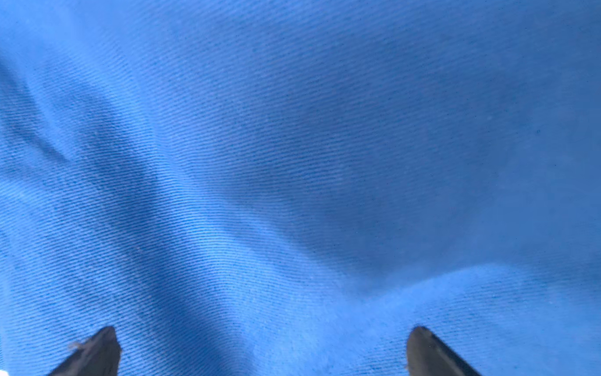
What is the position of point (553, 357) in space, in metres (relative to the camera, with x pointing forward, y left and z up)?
(0.145, -0.107, -0.067)

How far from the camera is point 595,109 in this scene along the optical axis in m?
0.123

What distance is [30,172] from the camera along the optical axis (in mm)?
106

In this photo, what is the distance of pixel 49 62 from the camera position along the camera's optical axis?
10.5 cm

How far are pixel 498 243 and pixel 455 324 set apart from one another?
0.038 meters

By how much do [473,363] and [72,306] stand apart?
177mm

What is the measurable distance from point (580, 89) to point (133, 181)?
0.176 m

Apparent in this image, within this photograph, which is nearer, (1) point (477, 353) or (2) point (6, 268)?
(2) point (6, 268)

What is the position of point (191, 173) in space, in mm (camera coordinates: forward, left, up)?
(119, 46, 6)

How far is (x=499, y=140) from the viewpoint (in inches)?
5.01

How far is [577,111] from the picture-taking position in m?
0.124

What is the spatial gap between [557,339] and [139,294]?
0.585ft

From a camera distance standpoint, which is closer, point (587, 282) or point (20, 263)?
point (20, 263)

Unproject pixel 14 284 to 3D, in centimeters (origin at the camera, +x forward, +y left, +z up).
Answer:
(11.3, 12.3, -3.9)

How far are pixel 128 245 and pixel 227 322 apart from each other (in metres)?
0.057

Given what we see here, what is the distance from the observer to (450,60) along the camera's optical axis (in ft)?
0.384

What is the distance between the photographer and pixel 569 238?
0.135 meters

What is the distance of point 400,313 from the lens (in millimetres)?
145

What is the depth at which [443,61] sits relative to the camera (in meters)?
0.117

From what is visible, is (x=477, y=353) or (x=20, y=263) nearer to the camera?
(x=20, y=263)

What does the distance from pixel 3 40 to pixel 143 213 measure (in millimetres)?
87
